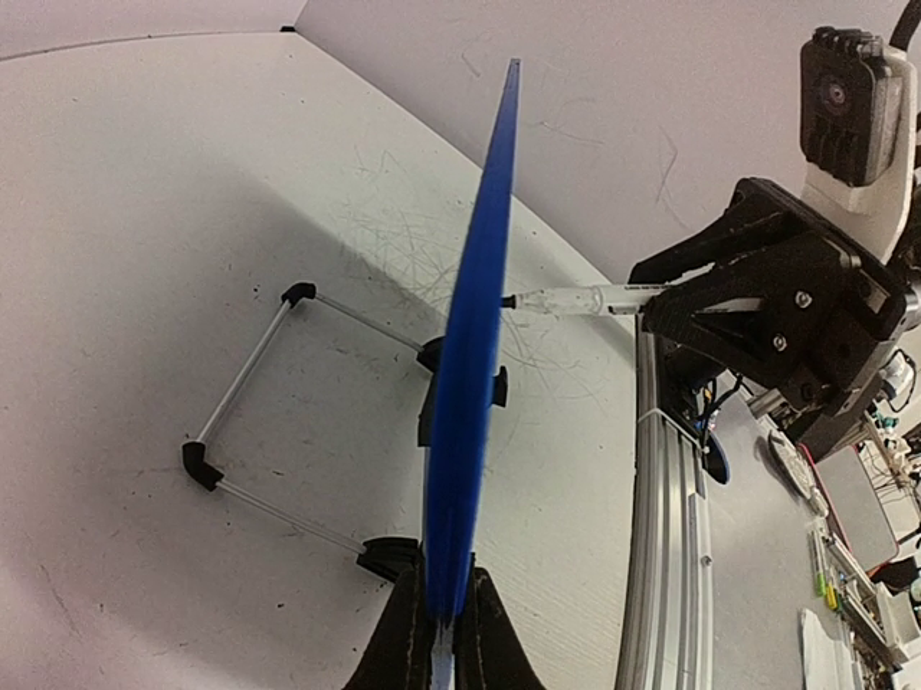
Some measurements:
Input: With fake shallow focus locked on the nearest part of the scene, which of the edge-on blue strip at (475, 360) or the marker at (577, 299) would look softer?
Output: The marker
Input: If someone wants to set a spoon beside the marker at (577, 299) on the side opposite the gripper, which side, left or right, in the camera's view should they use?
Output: Right
